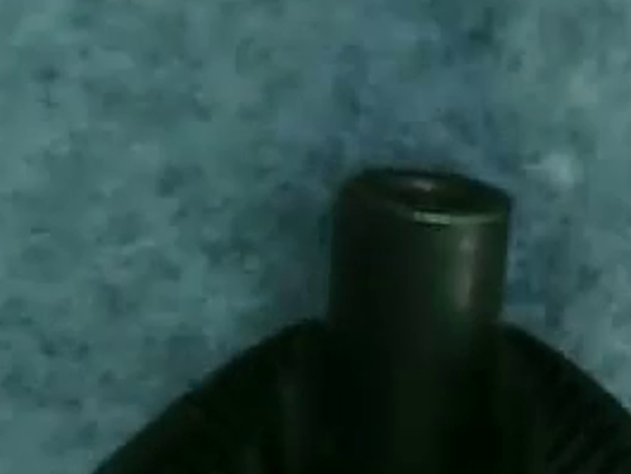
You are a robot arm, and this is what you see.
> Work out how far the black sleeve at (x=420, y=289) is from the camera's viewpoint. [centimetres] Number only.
10.3
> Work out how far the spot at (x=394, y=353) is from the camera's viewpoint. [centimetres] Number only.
10.7
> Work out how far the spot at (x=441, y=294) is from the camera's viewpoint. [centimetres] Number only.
10.3
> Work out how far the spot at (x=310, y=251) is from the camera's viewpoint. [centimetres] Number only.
12.0
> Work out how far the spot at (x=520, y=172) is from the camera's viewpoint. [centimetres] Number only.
10.9
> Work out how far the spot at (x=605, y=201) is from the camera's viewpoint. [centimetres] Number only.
11.0
